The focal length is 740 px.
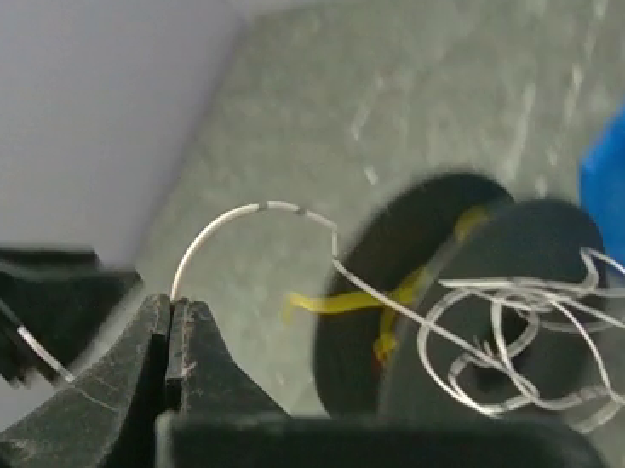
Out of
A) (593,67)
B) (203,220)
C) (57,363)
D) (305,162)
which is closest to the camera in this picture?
(57,363)

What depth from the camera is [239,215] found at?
859 mm

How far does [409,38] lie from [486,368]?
1.543 feet

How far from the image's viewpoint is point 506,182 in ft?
2.188

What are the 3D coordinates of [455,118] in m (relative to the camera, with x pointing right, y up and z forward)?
(0.134, 0.112, 0.739)

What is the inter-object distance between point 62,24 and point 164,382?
2.848ft

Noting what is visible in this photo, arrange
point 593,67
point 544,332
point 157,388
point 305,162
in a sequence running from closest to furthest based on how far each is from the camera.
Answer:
point 157,388
point 544,332
point 593,67
point 305,162

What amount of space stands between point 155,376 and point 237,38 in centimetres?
101.8

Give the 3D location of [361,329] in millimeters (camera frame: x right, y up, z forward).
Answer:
(28, -59, 469)

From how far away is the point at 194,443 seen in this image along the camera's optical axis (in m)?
0.033

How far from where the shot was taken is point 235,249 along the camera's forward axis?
2.750ft

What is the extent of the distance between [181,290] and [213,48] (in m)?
0.381

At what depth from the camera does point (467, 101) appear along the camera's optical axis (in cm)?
73.9

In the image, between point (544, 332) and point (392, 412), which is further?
point (544, 332)

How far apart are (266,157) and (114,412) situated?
81.0 centimetres

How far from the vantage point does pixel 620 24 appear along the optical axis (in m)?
0.679

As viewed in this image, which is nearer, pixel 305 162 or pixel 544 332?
pixel 544 332

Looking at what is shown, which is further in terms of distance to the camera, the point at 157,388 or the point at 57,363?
the point at 57,363

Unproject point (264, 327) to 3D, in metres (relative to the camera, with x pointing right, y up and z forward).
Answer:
(-0.051, -0.095, 0.750)

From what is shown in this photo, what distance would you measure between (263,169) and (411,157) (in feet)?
0.671

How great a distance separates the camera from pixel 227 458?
0.032 metres

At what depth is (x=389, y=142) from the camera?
0.776 metres

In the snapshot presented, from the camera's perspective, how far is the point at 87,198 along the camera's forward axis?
905mm
